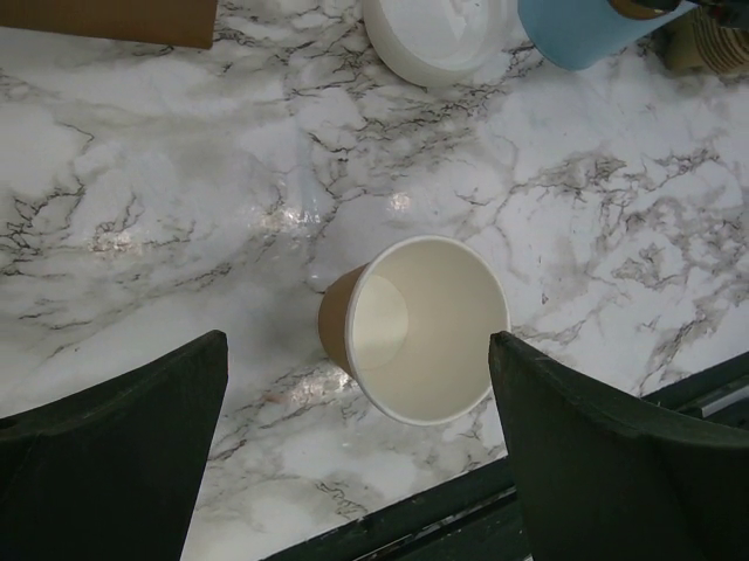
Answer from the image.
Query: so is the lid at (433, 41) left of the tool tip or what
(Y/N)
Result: N
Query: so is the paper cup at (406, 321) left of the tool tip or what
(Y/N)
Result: N
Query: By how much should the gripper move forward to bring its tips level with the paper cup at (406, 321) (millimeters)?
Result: 95 mm along the approach axis.
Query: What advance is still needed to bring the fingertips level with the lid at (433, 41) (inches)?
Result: It's 8.5 in.
